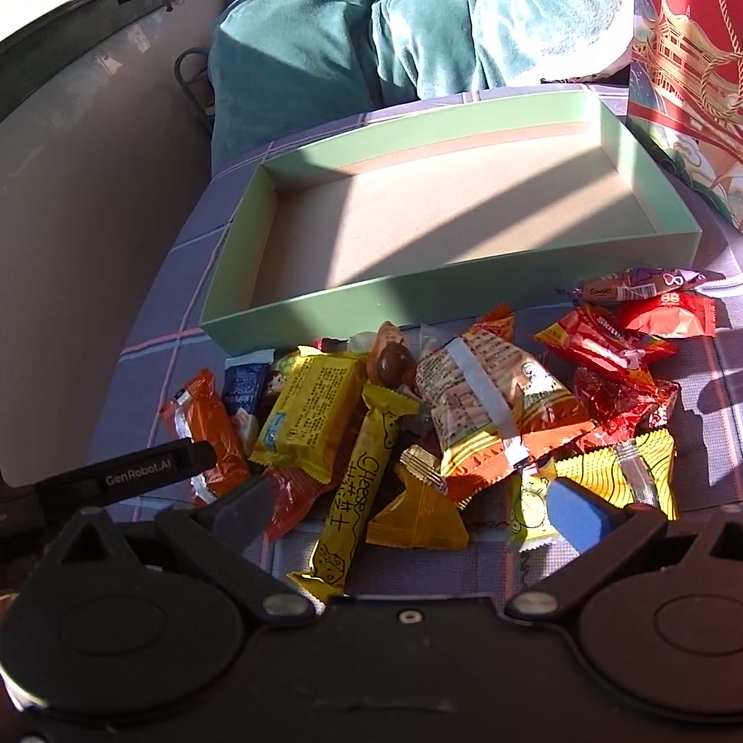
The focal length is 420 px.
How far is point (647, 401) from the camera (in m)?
0.194
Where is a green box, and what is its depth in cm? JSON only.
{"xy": [434, 215], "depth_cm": 34.9}
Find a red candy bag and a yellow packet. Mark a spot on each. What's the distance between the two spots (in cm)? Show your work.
Red candy bag: at (675, 313), depth ≈ 21.8 cm
Yellow packet: at (300, 434), depth ≈ 23.9 cm
Difference across the image ≈ 23.7 cm
Depth difference = 23.9 - 21.8 = 2.1 cm
Total distance = sqrt(difference across the image^2 + depth difference^2) = sqrt(23.7^2 + 2.1^2) = 23.8 cm
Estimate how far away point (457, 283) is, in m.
0.251
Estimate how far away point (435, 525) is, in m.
0.203
